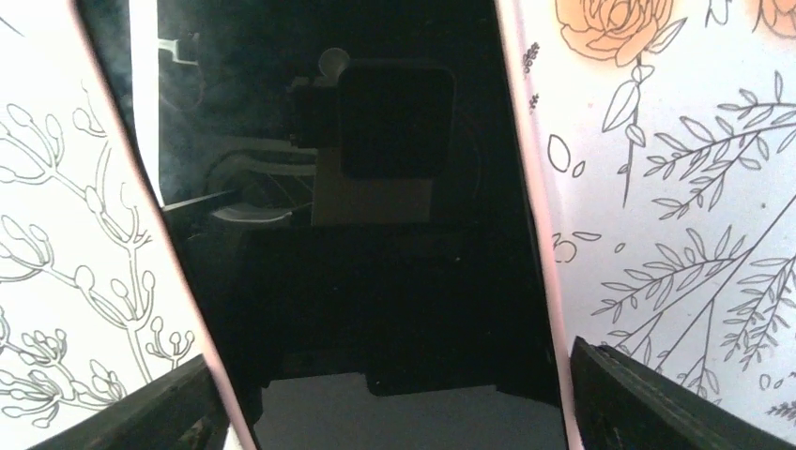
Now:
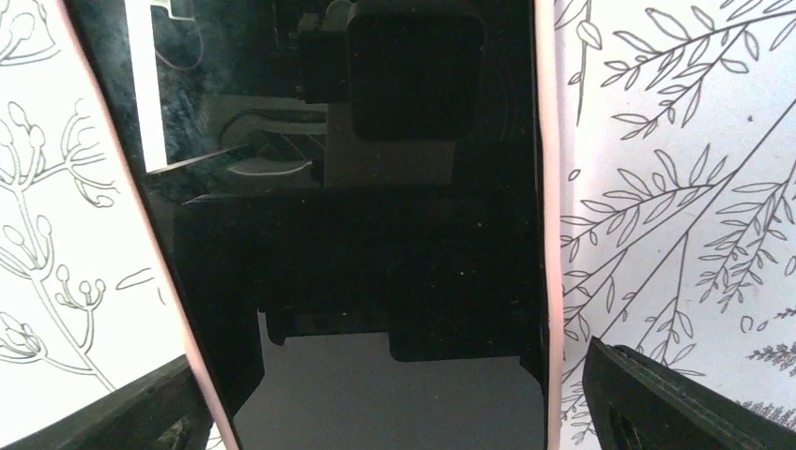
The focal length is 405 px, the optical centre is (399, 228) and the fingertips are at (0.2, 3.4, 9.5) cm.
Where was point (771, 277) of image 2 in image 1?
[784, 339]
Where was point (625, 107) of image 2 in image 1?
[663, 193]
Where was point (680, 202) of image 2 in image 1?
[707, 272]
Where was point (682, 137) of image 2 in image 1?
[709, 219]
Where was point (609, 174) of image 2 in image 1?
[649, 248]
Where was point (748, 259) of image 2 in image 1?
[765, 323]
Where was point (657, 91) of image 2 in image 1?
[689, 181]
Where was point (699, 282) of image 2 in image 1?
[724, 343]
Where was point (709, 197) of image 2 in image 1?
[731, 269]
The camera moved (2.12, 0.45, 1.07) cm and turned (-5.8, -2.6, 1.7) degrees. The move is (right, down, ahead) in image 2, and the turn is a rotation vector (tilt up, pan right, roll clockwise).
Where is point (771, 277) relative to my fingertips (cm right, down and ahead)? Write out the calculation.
In image 1: (784, 339)
Lens distortion: small
Corrected for the turn = (784, 339) rotated by (5.8, 2.6, -1.7) degrees = (814, 288)
Shift in x = 814 - 771 = 43 px
Pixels from centre = 814 - 399 = 415 px
Depth = (focal length × move right - pixels from centre × move ahead) / shift = (405 × 2.12 - 415 × 1.07) / 43 = (858.6 - 444.05) / 43 = 414.55 / 43 = 9.6 cm
Right of the camera = (x - centre x) × depth / focal length = (771 - 399) × 9.6 / 405 = 8.8 cm
Down from the camera = (y - centre y) × depth / focal length = (277 - 228) × 9.6 / 405 = 1.2 cm
From the fingertips = (right, down, depth) - fingertips = (8.8, 1.2, 9.6) - (0.2, 3.4, 9.5) = (8.6, -2.2, 0.1) cm
Would the fingertips close on that exact spot? no
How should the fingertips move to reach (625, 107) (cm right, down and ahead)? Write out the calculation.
In image 1: (663, 193)
Lens distortion: small
Corrected for the turn = (663, 193) rotated by (5.8, 2.6, -1.7) degrees = (693, 141)
Shift in x = 693 - 625 = 68 px
Pixels from centre = 693 - 399 = 294 px
Depth = (focal length × move right - pixels from centre × move ahead) / shift = (405 × 2.12 - 294 × 1.07) / 68 = (858.6 - 314.58) / 68 = 544.02 / 68 = 8.0 cm
Right of the camera = (x - centre x) × depth / focal length = (625 - 399) × 8.0 / 405 = 4.5 cm
Down from the camera = (y - centre y) × depth / focal length = (107 - 228) × 8.0 / 405 = -2.4 cm
From the fingertips = (right, down, depth) - fingertips = (4.5, -2.4, 8.0) - (0.2, 3.4, 9.5) = (4.3, -5.8, -1.5) cm
Would the fingertips close on that exact spot? no
